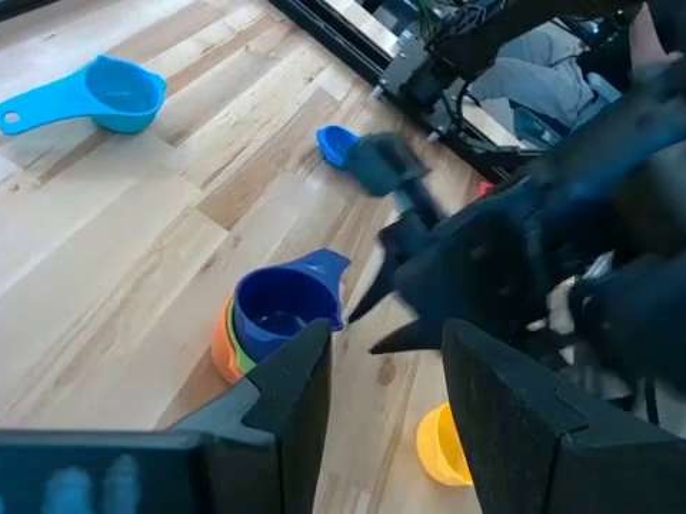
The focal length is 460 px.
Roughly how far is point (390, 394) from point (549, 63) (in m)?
2.023

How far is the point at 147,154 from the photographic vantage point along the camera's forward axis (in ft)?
1.417

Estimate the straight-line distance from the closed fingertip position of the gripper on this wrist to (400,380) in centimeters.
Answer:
35.9

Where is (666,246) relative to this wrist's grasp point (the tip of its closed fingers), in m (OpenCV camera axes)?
(0.087, -0.023, 0.029)

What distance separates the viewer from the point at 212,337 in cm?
36.9

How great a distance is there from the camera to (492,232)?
198 millimetres

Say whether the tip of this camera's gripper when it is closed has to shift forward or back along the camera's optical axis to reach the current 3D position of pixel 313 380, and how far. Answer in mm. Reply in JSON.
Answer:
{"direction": "back", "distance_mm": 32}

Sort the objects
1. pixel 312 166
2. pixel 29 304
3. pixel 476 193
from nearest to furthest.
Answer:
1. pixel 29 304
2. pixel 312 166
3. pixel 476 193

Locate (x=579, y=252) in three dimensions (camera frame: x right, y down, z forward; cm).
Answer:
(10.4, -0.2, 20.0)

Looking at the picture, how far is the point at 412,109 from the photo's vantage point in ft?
2.261

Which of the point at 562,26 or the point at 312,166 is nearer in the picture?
the point at 312,166

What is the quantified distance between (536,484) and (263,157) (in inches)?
18.85

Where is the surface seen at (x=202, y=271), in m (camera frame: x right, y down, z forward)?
(-0.121, 0.013, 0.402)

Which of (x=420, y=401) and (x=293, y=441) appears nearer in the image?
(x=293, y=441)

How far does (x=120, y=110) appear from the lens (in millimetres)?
426

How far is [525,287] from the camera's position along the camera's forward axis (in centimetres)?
19.7

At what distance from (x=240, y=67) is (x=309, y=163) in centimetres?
14.9

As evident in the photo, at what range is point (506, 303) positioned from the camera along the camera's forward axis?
0.190m

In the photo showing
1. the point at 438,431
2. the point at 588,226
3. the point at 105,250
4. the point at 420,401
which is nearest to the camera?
the point at 588,226

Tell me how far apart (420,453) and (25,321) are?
331mm

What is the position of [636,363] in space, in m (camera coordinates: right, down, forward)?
(0.095, 0.034, 0.146)

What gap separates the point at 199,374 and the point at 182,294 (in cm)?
6.8

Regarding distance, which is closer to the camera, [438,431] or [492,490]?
[492,490]

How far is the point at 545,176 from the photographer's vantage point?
0.680ft

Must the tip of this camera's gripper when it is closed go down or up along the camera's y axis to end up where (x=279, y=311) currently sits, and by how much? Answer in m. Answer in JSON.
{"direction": "down", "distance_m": 0.025}

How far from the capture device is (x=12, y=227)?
34.0cm

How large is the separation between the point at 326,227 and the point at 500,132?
49.5 centimetres
